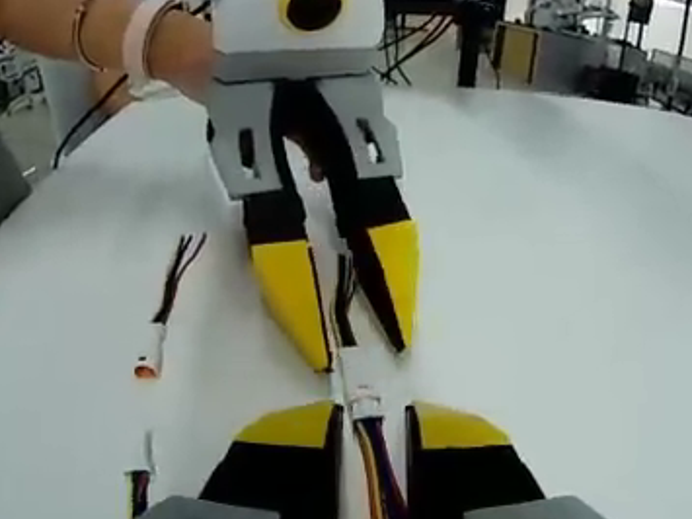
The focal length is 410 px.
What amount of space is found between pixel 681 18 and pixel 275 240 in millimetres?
5941

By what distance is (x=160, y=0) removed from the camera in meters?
0.199

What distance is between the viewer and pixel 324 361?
14.4cm

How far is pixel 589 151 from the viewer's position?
0.379 metres

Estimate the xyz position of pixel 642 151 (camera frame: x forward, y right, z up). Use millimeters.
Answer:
(398, 365, 127)

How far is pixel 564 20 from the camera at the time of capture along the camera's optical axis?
366.2cm

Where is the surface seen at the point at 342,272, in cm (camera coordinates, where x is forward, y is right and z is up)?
(20.4, -0.2, -0.6)

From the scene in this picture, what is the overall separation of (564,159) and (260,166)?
31.7 cm

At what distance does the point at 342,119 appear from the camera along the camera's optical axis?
17.5 cm

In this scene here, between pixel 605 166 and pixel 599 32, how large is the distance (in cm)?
502.3

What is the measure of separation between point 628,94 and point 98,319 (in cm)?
459.1

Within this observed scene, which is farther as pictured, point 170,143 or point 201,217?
point 170,143

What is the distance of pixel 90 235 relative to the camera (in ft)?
0.756

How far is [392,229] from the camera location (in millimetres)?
164

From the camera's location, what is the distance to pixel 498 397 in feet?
0.475

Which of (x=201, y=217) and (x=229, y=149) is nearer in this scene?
(x=229, y=149)

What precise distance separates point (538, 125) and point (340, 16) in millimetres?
386

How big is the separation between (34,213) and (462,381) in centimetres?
31.5

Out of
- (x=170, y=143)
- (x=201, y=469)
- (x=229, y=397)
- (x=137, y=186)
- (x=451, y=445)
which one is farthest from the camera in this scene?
(x=170, y=143)

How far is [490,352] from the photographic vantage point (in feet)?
0.537

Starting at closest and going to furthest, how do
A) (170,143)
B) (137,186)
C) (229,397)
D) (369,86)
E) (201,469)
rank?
(201,469) < (229,397) < (369,86) < (137,186) < (170,143)

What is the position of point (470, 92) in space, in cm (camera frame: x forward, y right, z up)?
(56.1, 18.7, 24.9)
